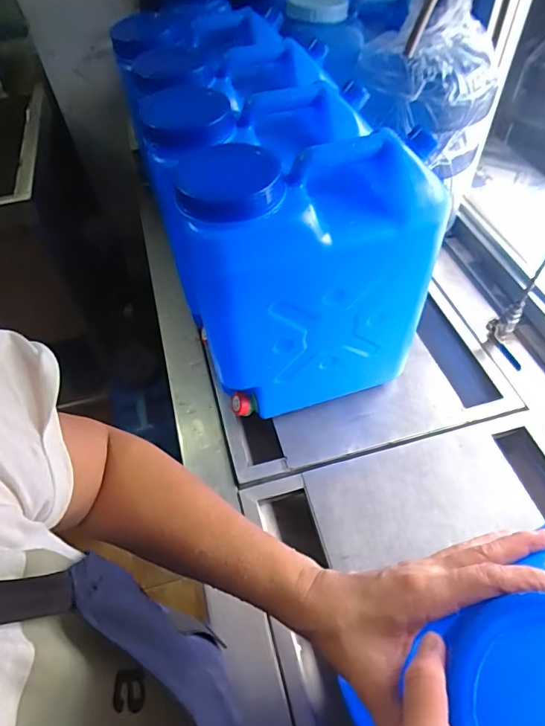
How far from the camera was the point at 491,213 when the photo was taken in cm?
125.4

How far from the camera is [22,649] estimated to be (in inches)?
6.74

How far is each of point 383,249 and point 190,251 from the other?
0.23 metres

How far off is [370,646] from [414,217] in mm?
443

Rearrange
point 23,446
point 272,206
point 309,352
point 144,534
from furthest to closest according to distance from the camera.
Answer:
point 309,352 > point 272,206 > point 144,534 > point 23,446

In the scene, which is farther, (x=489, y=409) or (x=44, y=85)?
(x=44, y=85)

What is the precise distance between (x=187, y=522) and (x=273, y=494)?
1.360 ft

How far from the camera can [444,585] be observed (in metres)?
0.27

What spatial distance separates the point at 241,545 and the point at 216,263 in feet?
1.04

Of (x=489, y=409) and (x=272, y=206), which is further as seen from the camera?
(x=489, y=409)

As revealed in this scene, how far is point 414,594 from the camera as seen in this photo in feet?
0.89

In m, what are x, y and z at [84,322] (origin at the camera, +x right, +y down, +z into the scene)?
(-0.530, -0.114, 1.280)

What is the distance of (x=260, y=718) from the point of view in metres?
0.58

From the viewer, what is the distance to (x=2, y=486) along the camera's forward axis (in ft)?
0.69

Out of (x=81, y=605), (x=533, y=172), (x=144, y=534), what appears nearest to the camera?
(x=81, y=605)

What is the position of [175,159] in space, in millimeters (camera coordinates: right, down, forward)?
(-124, -259, 579)

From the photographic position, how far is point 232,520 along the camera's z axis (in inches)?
13.08

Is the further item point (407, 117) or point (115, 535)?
point (407, 117)

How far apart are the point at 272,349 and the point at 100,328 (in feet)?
2.75

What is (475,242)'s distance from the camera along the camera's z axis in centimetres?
106.6

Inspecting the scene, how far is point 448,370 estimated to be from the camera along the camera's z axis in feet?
3.09

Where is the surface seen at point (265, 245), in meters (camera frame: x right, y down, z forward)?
(-0.008, -0.128, 0.493)

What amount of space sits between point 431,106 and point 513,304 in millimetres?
372
